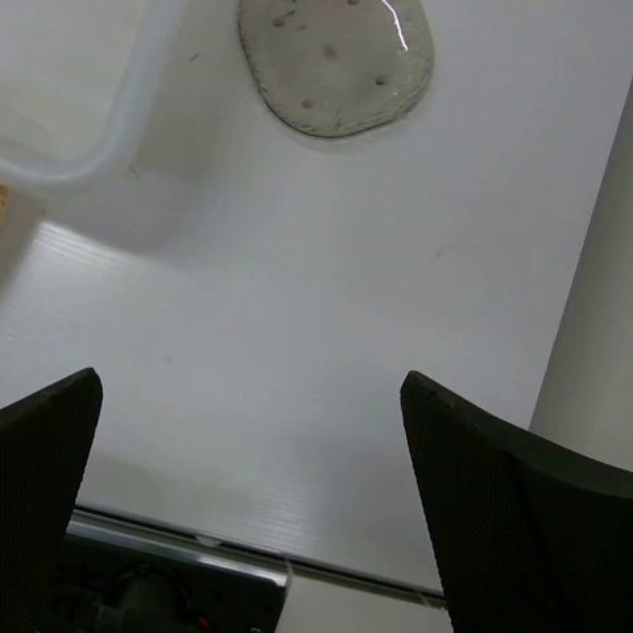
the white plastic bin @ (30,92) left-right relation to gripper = Left
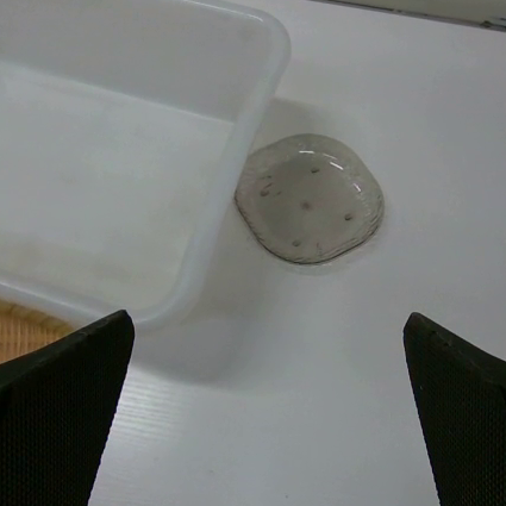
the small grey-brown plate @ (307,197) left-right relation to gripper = Right
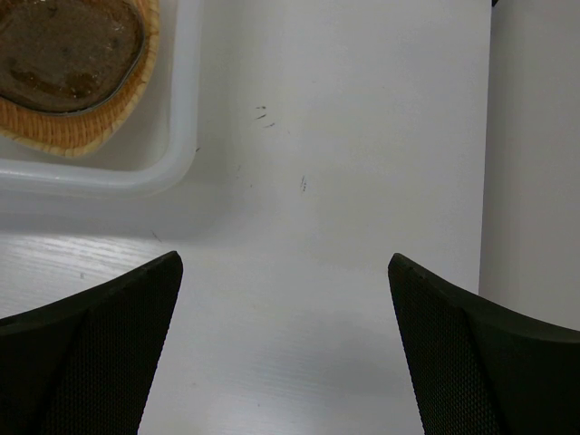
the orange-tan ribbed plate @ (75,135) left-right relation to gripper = Left
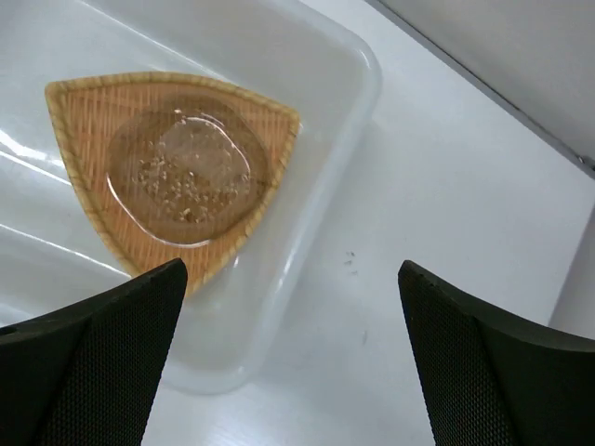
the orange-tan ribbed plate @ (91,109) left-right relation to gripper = Left
